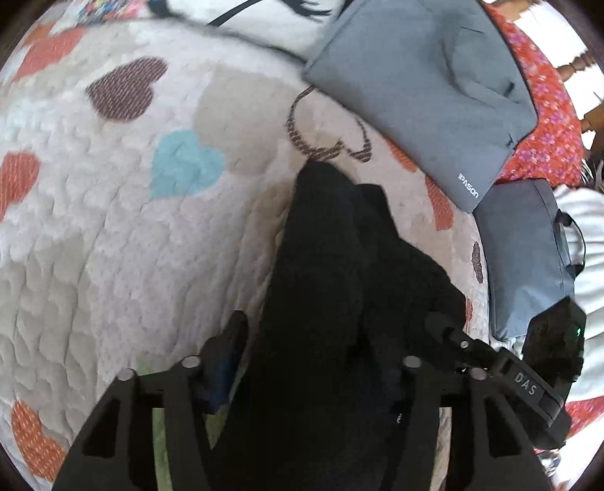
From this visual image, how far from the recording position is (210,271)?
125mm

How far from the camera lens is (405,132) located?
0.26m

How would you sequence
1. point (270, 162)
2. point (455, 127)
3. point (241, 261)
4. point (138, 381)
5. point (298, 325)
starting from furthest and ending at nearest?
point (455, 127) → point (270, 162) → point (241, 261) → point (298, 325) → point (138, 381)

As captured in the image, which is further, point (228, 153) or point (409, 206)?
point (409, 206)

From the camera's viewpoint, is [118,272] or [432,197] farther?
[432,197]

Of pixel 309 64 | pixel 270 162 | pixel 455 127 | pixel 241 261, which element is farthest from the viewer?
pixel 455 127

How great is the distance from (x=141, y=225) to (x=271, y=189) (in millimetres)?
91

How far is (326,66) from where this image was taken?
203 mm

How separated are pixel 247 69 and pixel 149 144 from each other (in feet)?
0.43

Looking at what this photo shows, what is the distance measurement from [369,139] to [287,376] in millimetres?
252

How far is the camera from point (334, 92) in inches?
8.91

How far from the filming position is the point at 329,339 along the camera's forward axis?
3.80 inches

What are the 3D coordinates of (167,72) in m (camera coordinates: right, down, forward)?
(-0.115, -0.151, 0.137)

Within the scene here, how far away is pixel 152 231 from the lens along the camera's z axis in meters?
0.12

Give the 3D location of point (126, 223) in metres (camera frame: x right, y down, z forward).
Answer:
(-0.101, -0.014, 0.108)

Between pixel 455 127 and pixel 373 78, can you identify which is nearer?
pixel 373 78

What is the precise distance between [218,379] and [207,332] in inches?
1.95

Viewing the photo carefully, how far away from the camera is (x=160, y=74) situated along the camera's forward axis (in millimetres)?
133

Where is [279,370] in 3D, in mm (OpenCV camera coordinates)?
(-10, 53, 89)

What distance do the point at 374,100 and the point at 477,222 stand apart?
369 millimetres

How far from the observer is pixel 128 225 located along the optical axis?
0.11m

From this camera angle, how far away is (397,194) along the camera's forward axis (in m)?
0.24

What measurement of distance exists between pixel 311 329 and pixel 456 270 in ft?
0.96
